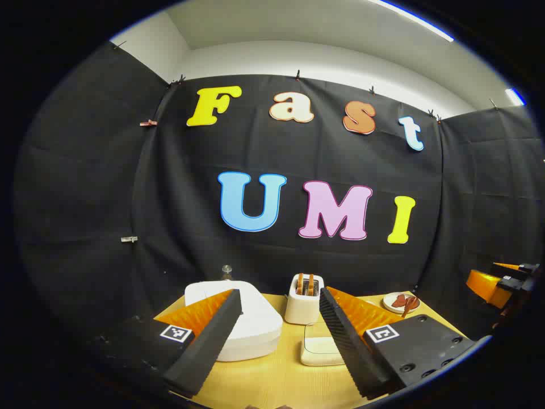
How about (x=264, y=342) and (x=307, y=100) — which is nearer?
(x=264, y=342)

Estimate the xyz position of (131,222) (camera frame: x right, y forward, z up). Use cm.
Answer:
(-76.4, 75.9, -10.7)

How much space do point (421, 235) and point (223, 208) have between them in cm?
107.9

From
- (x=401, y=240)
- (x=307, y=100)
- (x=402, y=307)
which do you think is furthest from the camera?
(x=307, y=100)

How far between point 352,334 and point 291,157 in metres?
0.86

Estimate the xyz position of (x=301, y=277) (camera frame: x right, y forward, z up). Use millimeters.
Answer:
(105, 604, -300)

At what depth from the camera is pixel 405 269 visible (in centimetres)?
74.9

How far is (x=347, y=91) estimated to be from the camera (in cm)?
86.1

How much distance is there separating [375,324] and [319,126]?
3.212ft

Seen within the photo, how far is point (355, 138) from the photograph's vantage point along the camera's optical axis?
0.85 meters

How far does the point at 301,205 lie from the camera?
0.84 metres

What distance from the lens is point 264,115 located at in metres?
0.86

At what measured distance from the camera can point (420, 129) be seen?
0.77 m

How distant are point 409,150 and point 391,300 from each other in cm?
91.4

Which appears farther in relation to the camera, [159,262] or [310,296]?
[159,262]

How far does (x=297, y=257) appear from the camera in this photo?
0.84 metres

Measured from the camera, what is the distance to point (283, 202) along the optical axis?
0.85 meters
